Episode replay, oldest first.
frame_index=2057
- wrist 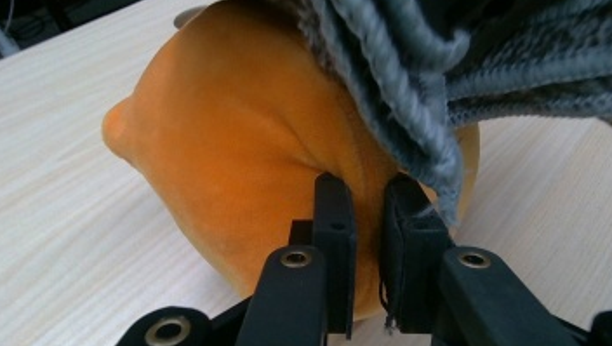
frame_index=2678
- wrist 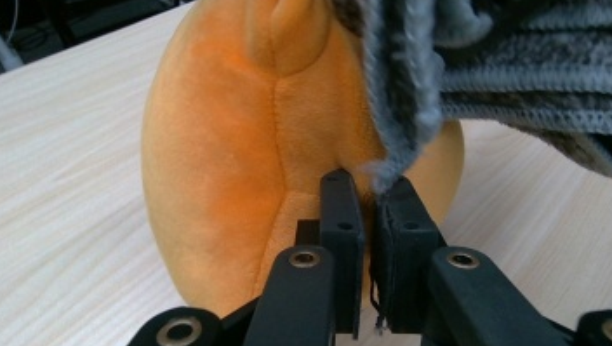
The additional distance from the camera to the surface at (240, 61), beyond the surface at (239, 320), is 0.044 m.
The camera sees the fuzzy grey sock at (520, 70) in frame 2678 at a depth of 0.091 m.
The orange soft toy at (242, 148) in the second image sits 0.100 m from the camera.
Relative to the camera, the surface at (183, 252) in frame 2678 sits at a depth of 0.118 m.
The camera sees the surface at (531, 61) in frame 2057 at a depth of 0.077 m.
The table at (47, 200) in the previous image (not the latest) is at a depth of 0.235 m.
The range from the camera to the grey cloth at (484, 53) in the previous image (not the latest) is 0.081 m.
